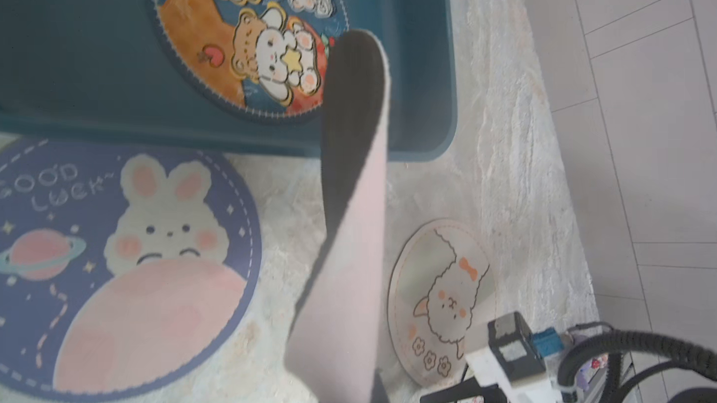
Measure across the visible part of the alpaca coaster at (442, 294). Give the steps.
True span ≈ 16.2 cm
Edge pixels: (399, 363), (474, 236)
Span in the image = √((474 − 399)² + (363 − 236)²) = 147 px
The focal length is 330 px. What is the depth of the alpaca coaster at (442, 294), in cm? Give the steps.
Distance = focal length × true span / span in the image = 330 × 16.2 / 147 = 36.4 cm
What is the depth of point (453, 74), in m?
0.316
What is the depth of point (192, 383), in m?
0.236
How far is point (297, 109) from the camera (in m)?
0.291
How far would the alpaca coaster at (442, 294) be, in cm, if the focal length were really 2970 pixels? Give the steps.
Distance = focal length × true span / span in the image = 2970 × 16.2 / 147 = 327.3 cm
